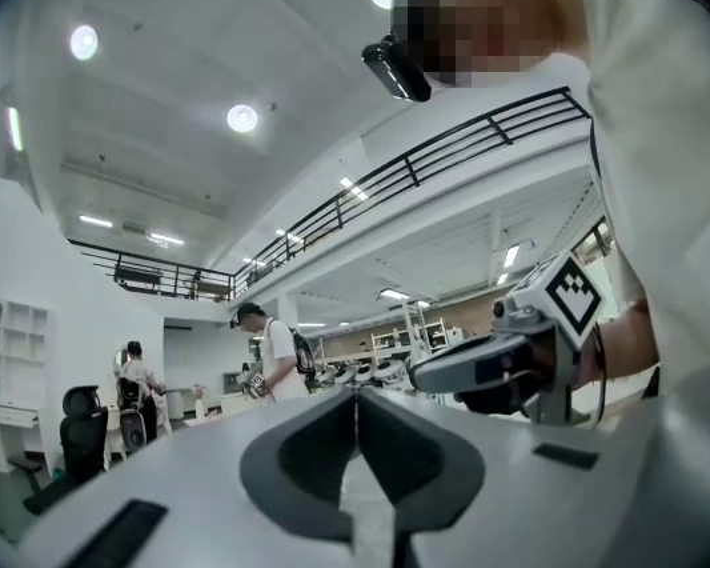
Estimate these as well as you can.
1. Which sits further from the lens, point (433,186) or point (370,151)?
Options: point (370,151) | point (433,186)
point (370,151)
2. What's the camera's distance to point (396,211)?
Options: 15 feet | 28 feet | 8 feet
8 feet
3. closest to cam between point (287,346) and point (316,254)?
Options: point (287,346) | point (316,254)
point (287,346)
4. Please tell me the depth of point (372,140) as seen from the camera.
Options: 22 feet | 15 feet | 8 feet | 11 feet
11 feet
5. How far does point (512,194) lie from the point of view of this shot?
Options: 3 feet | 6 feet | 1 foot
6 feet
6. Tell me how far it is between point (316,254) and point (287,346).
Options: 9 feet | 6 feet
6 feet
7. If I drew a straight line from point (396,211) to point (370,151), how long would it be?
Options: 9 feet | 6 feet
6 feet
